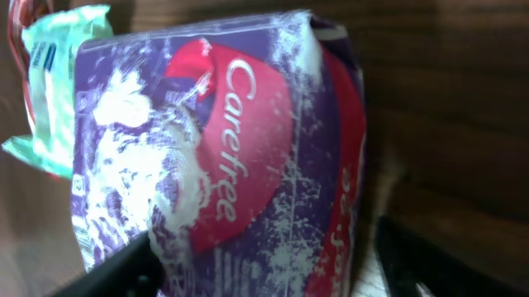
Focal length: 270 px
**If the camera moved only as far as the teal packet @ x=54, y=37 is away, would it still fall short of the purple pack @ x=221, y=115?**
no

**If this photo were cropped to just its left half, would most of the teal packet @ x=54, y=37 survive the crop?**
yes

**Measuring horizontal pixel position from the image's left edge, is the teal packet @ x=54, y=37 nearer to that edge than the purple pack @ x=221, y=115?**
yes

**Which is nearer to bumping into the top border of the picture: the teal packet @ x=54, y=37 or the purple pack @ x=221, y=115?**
the teal packet

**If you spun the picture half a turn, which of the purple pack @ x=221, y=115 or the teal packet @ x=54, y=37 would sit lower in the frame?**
the teal packet

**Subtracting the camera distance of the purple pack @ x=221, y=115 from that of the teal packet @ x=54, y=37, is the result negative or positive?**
positive

